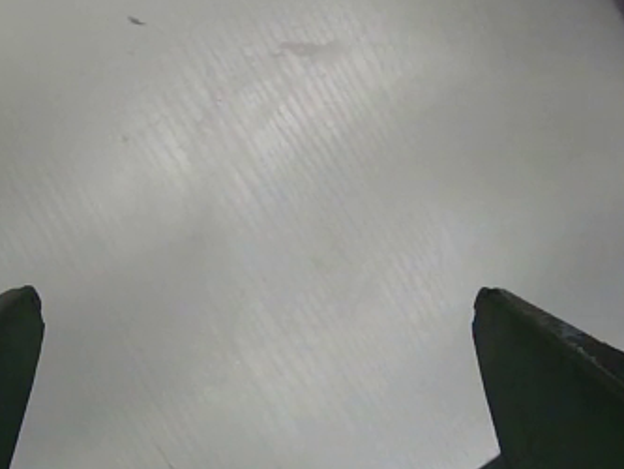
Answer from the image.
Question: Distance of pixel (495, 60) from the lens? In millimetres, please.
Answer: 361

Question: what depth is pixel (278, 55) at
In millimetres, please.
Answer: 328

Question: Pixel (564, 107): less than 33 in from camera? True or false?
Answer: true

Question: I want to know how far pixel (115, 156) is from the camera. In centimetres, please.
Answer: 31.1

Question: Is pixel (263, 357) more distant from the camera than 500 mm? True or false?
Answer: false

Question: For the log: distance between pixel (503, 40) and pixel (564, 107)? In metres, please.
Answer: 0.048

